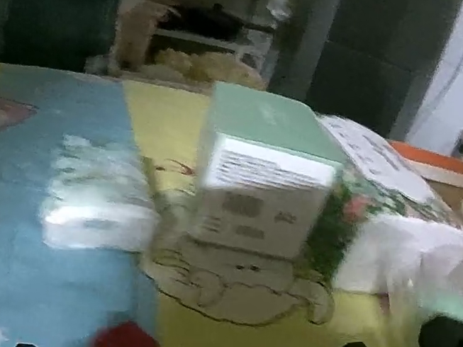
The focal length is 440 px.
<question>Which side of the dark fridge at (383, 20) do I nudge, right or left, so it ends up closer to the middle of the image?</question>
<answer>right</answer>
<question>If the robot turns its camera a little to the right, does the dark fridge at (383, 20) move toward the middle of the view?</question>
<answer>yes</answer>
